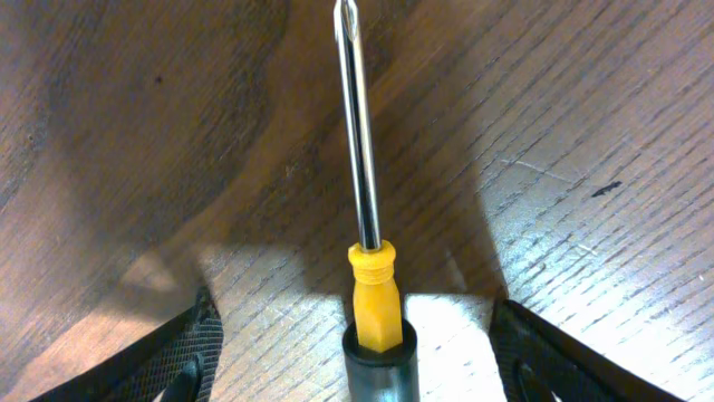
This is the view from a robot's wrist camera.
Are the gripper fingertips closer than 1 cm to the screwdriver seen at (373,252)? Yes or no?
No.
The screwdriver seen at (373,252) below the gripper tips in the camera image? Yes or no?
No.
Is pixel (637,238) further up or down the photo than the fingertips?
Up.
